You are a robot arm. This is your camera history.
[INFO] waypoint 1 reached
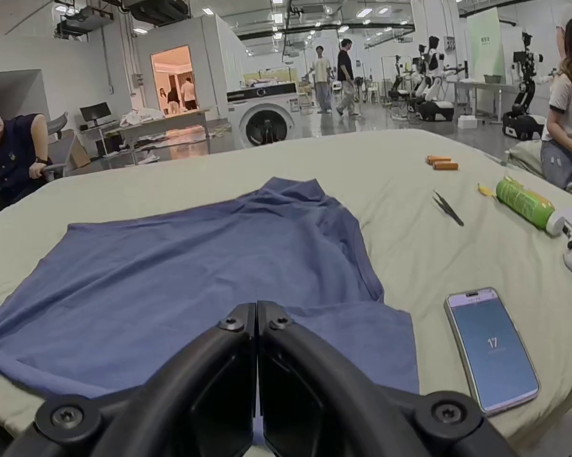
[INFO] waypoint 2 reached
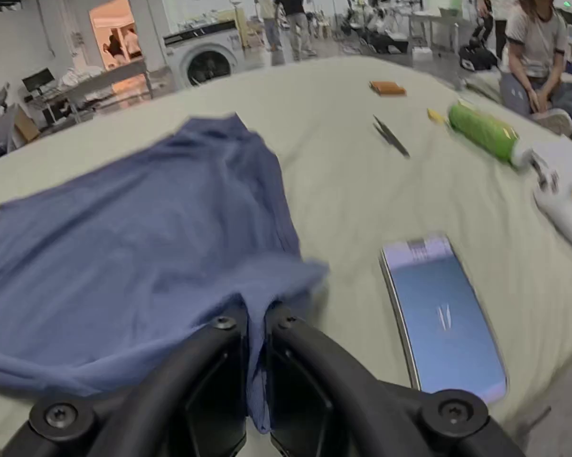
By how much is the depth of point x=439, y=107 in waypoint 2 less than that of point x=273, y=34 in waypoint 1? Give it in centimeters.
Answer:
634 centimeters
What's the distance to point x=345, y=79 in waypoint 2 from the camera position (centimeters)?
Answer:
71 centimeters
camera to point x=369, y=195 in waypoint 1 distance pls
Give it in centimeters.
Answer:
57 centimeters
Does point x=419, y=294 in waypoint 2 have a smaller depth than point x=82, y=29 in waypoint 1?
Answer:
yes
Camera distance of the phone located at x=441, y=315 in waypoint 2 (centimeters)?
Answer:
19 centimeters
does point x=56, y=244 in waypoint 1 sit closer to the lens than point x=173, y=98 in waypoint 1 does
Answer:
yes
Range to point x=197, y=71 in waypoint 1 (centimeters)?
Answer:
592 centimeters
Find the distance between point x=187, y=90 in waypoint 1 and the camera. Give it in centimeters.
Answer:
628 centimeters
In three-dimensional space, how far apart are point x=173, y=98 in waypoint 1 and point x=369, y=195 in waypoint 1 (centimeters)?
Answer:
757 centimeters
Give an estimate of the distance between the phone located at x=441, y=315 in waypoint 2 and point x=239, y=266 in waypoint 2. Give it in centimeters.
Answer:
18 centimeters
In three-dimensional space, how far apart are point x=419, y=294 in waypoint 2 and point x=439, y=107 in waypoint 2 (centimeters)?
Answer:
47 centimeters
